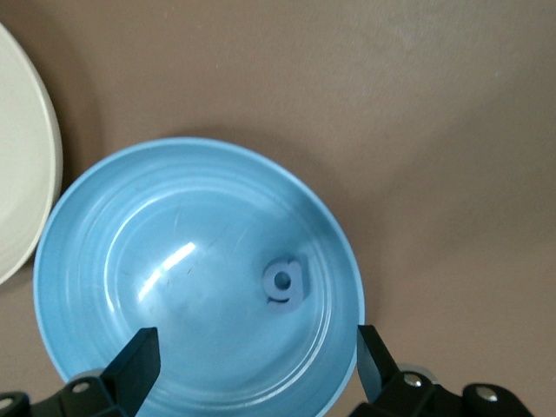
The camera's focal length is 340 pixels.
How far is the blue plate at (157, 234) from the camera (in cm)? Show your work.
Actual span ≈ 19.5 cm
Edge pixels: (33, 277), (360, 277)
Span in the image = 360 − 33 = 327 px
Distance from the camera = focal length × actual span / span in the image = 340 × 19.5 / 327 = 20.3 cm
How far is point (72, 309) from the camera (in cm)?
21.9
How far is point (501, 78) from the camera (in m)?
0.18
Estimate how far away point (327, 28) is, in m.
0.19
